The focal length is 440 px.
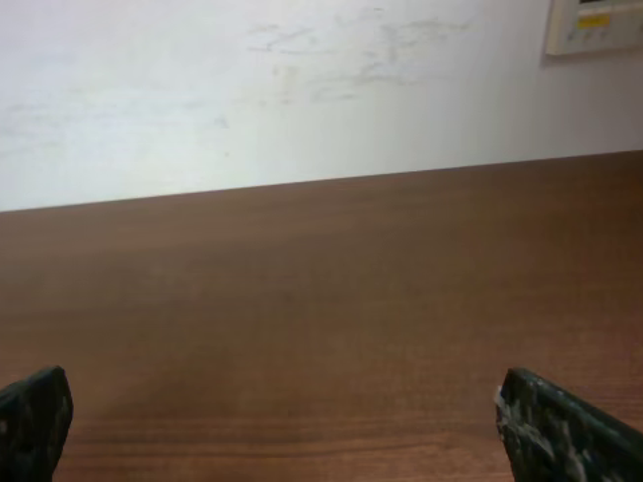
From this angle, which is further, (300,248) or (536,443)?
(300,248)

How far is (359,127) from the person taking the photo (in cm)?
59.1

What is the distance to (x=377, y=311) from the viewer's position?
376 mm

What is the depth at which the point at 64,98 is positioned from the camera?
0.538 m

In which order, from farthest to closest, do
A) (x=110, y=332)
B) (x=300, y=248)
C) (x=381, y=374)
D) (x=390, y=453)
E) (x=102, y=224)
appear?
(x=102, y=224) → (x=300, y=248) → (x=110, y=332) → (x=381, y=374) → (x=390, y=453)

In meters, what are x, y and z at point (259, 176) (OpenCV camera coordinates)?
(-0.089, -0.092, 0.612)

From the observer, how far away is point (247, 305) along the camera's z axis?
0.392 m

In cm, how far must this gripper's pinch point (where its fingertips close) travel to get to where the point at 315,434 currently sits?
20.3

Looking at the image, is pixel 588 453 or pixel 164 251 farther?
pixel 164 251

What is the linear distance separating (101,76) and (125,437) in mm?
450

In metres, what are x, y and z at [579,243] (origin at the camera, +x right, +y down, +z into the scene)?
(0.253, 0.002, 0.449)

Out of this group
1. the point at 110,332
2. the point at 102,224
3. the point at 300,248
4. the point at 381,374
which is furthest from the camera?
the point at 102,224

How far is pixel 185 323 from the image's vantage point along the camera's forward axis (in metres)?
0.374

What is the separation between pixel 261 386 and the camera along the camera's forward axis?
0.312 meters

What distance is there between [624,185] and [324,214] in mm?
361

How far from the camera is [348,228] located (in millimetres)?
501

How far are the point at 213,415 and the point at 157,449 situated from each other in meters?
0.041

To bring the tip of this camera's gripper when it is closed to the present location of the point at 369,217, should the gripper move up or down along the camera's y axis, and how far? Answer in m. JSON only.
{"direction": "up", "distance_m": 0.062}

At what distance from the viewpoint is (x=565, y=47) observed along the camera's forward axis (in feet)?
1.806

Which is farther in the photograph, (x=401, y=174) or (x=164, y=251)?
(x=401, y=174)

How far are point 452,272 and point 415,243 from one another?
60 mm

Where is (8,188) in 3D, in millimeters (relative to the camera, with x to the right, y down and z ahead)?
(-453, -77, 589)

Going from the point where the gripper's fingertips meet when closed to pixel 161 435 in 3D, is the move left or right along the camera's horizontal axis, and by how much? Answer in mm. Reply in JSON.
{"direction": "left", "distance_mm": 97}

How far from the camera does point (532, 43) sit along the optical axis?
0.557 m

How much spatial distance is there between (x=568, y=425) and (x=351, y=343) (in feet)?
0.893

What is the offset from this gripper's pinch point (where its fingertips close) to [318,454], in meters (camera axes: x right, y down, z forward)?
(0.006, 0.095, 0.170)

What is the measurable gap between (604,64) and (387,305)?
0.453 metres
